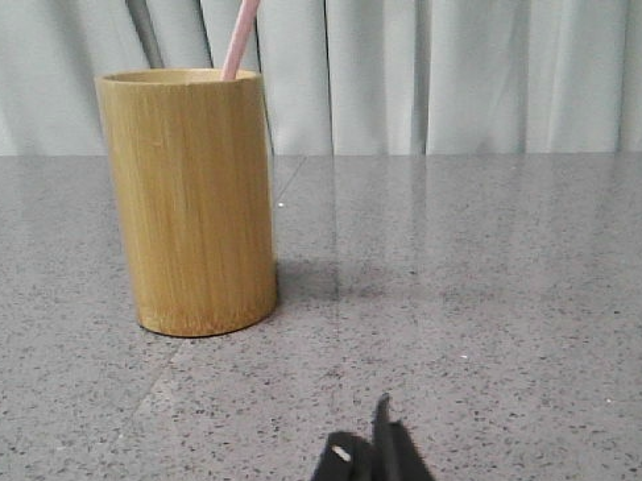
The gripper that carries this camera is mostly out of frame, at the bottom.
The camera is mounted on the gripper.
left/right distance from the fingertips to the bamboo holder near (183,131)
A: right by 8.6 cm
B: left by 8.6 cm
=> B: left by 8.6 cm
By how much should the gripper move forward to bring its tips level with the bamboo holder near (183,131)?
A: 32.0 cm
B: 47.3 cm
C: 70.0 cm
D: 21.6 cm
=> D: 21.6 cm
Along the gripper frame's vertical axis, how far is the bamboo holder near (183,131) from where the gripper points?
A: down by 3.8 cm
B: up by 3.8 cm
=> B: up by 3.8 cm
